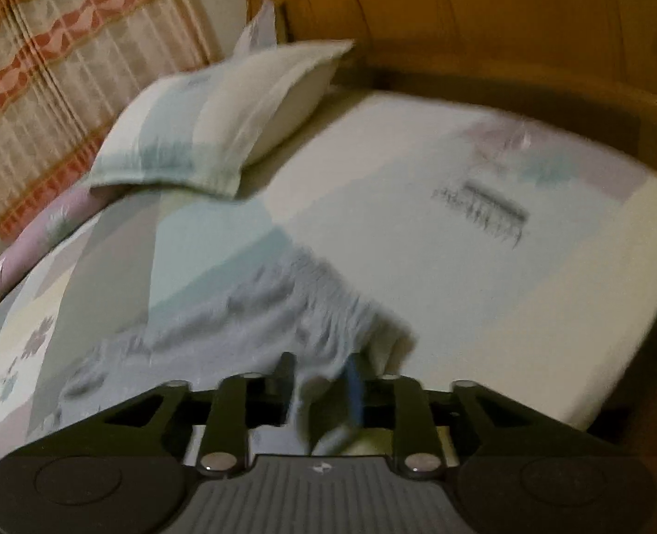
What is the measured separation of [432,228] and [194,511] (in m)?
0.26

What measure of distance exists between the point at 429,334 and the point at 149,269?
37.9 cm

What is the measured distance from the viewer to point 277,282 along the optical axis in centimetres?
24.7

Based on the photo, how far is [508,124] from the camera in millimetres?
357

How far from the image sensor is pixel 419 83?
51.4cm

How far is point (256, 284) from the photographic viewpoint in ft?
0.84

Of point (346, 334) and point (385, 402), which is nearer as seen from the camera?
point (385, 402)

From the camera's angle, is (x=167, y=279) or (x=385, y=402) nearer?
(x=385, y=402)

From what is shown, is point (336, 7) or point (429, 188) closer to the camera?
point (429, 188)

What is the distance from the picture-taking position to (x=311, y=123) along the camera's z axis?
60.3 centimetres

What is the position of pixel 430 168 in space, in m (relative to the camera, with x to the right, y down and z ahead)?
(0.105, -0.103, 0.338)

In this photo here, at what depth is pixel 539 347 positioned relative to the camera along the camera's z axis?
163 millimetres

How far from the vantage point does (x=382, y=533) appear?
0.127 feet

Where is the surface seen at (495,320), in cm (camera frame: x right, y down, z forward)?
(9.9, 3.1, 18.7)

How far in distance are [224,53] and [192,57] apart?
0.793 feet

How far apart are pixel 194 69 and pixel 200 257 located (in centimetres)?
231.7

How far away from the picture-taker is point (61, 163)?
1903 mm

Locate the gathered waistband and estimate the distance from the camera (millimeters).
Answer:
(334,297), 215 millimeters
